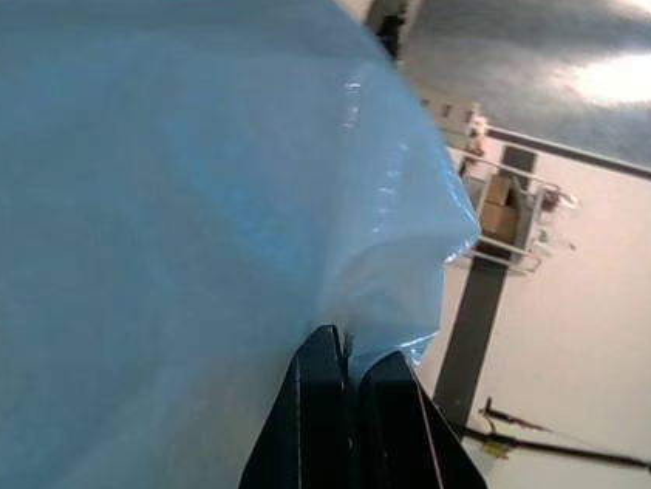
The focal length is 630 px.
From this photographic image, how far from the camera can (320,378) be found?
85mm

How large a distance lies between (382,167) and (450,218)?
15 mm

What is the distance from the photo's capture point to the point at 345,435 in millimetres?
76

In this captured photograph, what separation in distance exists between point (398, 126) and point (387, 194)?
1.2 cm

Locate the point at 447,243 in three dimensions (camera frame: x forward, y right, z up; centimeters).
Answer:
(11.1, 2.1, 0.0)

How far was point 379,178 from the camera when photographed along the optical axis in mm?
114

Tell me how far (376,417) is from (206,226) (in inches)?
2.20

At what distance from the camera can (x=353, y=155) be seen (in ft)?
0.381

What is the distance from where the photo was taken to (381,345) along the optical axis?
3.86 inches

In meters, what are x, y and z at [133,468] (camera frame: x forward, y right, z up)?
(0.099, -0.031, -0.036)

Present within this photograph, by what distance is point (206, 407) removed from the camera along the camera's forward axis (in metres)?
0.102

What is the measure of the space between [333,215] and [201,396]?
39mm

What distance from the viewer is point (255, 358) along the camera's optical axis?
10.5cm

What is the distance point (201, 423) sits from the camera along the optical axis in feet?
0.330

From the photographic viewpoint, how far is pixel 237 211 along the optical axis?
0.120m

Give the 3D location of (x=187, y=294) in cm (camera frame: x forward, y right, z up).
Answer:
(11.5, -2.6, -0.9)
